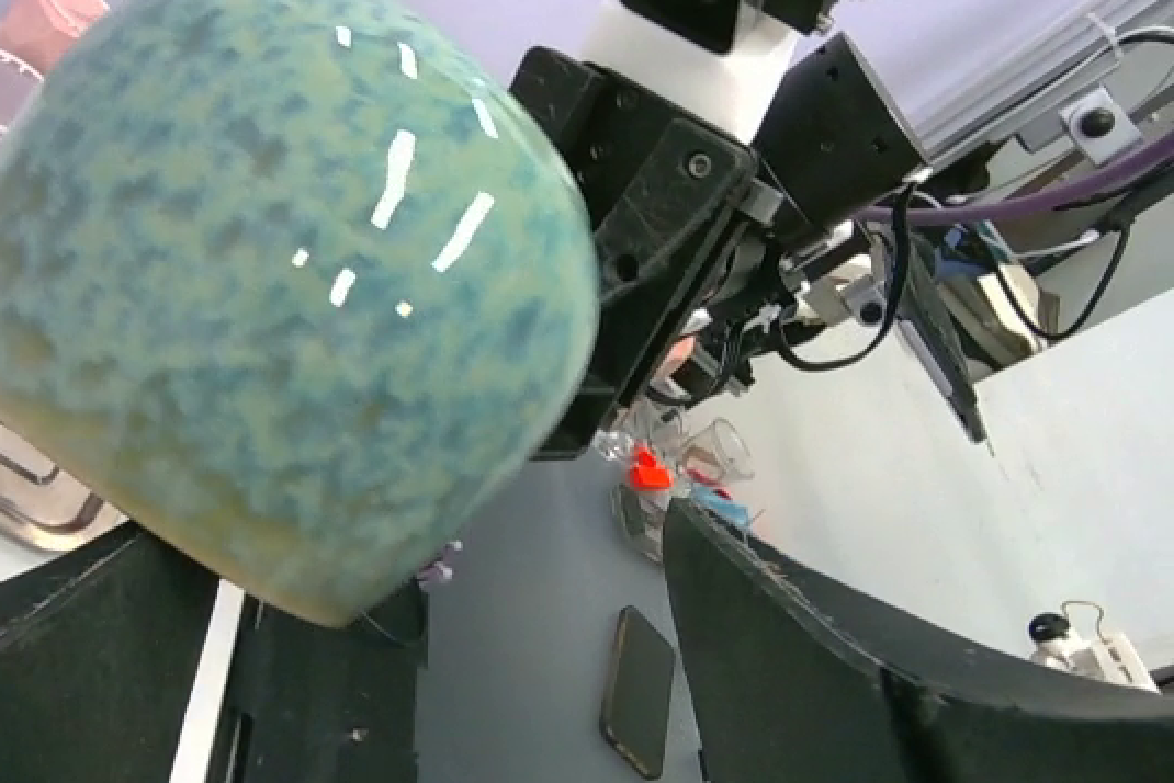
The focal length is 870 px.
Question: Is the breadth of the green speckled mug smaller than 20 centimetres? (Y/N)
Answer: Y.

